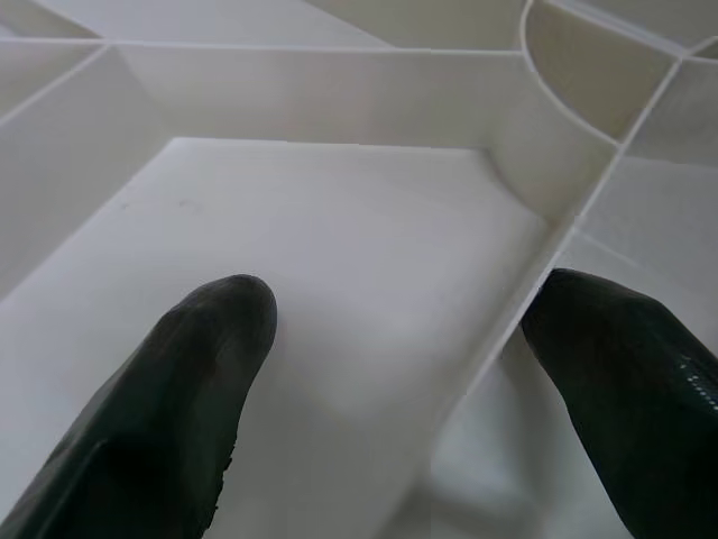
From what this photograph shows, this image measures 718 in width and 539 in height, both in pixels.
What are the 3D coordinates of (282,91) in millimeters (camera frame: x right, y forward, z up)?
(-23, 132, 51)

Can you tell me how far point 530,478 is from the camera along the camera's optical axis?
8.9 centimetres

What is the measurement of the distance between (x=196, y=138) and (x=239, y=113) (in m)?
0.019

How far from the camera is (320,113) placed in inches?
5.28

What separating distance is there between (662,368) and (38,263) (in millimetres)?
149

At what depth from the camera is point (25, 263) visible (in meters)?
0.126

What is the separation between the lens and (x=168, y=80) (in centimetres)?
13.7

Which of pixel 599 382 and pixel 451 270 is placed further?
pixel 451 270

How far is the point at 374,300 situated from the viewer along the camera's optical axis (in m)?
0.110

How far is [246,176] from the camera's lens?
13.8 cm

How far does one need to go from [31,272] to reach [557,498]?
143 millimetres

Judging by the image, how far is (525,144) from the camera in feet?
0.378

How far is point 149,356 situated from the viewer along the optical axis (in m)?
0.065

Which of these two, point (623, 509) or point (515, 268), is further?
point (515, 268)

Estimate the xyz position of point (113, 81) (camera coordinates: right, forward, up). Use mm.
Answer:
(-74, 134, 56)

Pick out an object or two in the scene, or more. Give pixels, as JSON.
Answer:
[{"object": "raised rib", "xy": [515, 327]}]

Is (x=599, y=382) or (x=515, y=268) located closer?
(x=599, y=382)
